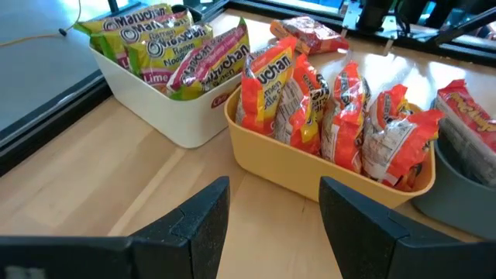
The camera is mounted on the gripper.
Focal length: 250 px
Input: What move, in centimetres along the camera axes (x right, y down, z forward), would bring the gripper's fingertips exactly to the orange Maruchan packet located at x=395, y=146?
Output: (11.4, -1.6, 10.3)
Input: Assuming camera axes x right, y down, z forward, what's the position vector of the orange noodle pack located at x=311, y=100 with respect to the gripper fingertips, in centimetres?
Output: (4.7, -5.8, 12.7)
